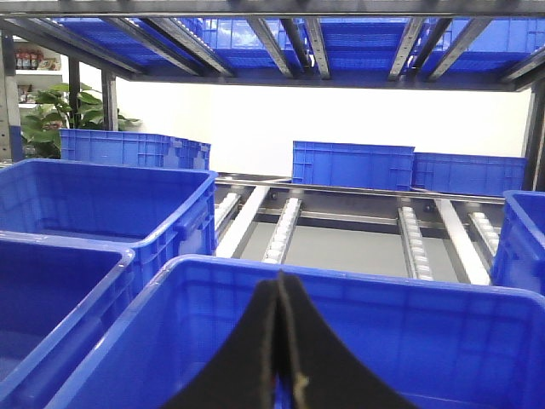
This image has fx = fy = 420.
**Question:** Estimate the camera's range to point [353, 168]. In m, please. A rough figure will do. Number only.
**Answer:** 1.49

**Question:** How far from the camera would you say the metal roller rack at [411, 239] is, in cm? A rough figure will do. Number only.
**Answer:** 95

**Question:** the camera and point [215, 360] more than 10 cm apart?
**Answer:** no

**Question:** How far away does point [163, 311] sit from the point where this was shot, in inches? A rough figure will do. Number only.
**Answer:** 19

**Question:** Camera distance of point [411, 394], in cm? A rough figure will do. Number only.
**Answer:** 52

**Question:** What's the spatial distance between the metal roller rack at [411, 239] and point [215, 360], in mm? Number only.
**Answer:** 937

